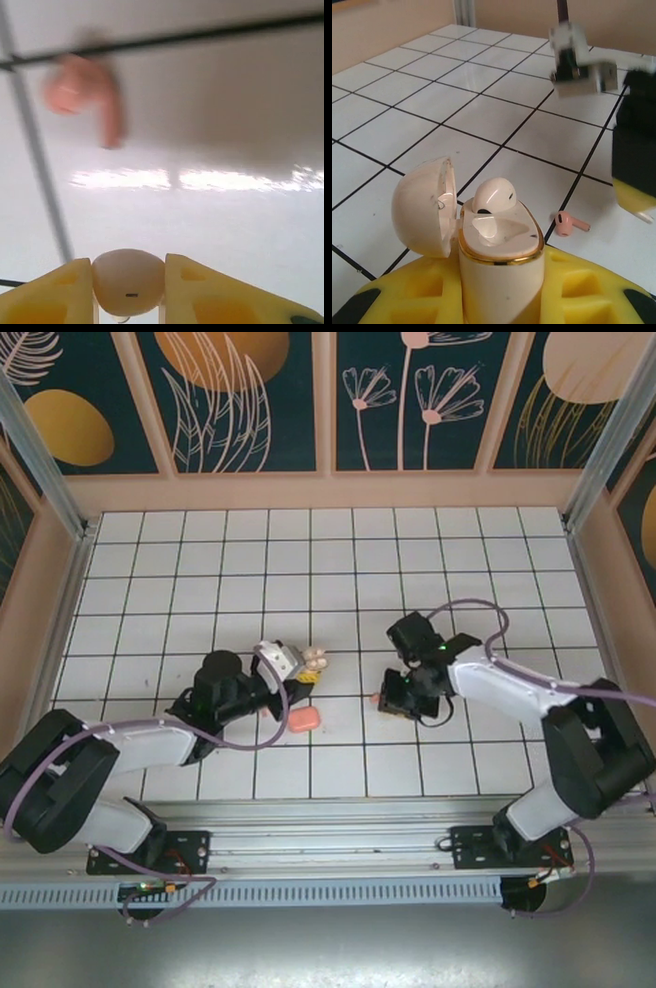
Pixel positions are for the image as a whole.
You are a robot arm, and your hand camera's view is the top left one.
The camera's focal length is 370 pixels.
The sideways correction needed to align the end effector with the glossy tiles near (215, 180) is 0.028 m right.
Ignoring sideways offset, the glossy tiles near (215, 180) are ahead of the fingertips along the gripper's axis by 0.034 m.
